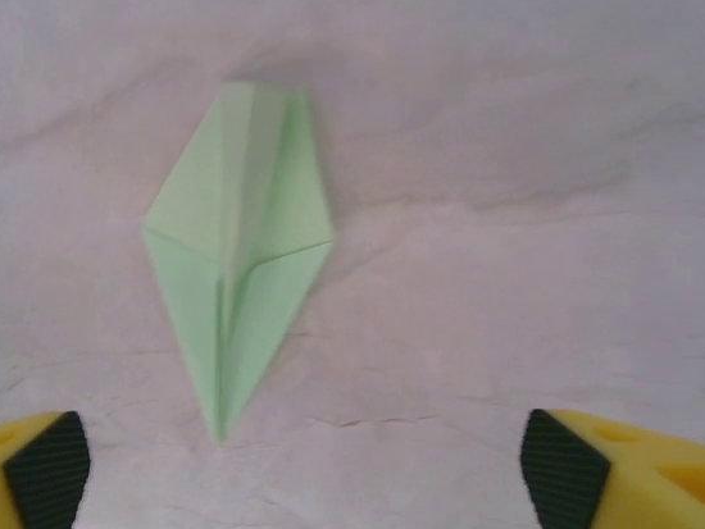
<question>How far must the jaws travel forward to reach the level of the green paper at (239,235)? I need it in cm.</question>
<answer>About 19.7 cm.</answer>
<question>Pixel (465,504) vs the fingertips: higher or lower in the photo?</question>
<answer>Lower.</answer>
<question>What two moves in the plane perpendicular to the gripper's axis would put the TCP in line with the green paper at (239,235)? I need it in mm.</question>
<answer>36 mm to the left; 50 mm down.</answer>
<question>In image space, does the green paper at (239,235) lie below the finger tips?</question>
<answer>No.</answer>
